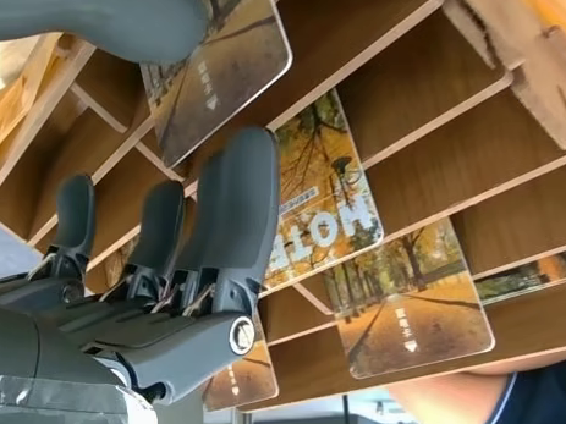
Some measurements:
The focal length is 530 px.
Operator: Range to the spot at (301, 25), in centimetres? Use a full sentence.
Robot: The distance from the camera to the spot at (301, 25) is 15.7 centimetres.
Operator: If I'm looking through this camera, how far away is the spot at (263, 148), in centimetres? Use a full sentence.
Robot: From where the picture was taken, the spot at (263, 148) is about 13.9 centimetres away.
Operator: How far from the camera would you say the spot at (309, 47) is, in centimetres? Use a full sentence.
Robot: Along the camera's viewing axis, the spot at (309, 47) is 15.1 centimetres out.
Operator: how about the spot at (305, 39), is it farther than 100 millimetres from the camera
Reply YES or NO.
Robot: YES
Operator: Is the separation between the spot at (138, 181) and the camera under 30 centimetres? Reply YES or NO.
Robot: YES
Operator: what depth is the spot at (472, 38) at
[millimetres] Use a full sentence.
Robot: The depth of the spot at (472, 38) is 131 millimetres.
